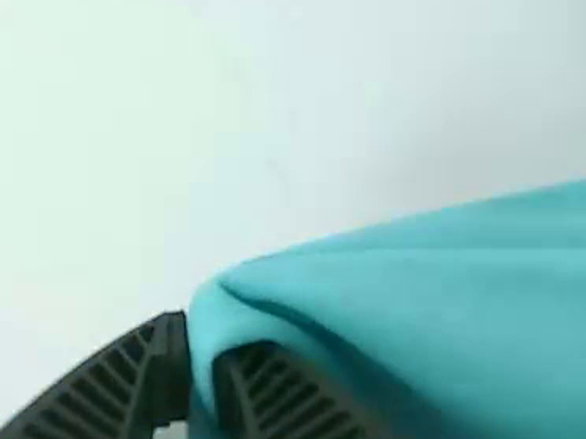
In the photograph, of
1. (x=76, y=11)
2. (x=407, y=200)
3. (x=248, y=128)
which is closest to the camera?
(x=76, y=11)

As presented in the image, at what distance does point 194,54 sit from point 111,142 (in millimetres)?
81

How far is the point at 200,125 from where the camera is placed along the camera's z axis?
1.577ft

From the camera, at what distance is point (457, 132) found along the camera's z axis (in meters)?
0.539

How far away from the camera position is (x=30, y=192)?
468 millimetres

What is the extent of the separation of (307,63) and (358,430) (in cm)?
40.4

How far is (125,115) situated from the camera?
0.462 metres

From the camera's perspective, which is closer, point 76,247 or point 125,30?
point 125,30

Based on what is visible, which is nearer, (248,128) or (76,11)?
(76,11)

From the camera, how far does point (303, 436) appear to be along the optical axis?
0.100 metres

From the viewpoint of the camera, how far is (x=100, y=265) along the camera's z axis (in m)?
0.515

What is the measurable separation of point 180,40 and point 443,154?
0.716 ft

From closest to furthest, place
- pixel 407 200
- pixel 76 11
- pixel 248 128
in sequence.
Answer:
pixel 76 11 → pixel 248 128 → pixel 407 200

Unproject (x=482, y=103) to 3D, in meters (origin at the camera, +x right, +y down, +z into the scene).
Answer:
(0.138, -0.085, 0.532)

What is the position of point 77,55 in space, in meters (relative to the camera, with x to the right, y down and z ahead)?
(-0.134, -0.102, 0.435)

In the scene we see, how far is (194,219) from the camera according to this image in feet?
1.694

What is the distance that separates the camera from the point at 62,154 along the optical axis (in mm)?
462

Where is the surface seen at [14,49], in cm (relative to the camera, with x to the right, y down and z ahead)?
(-17.0, -10.4, 42.2)

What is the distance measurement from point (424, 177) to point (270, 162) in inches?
4.84

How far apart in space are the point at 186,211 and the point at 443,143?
0.648 ft

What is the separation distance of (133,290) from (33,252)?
0.265 feet

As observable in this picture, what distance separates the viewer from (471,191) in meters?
0.567
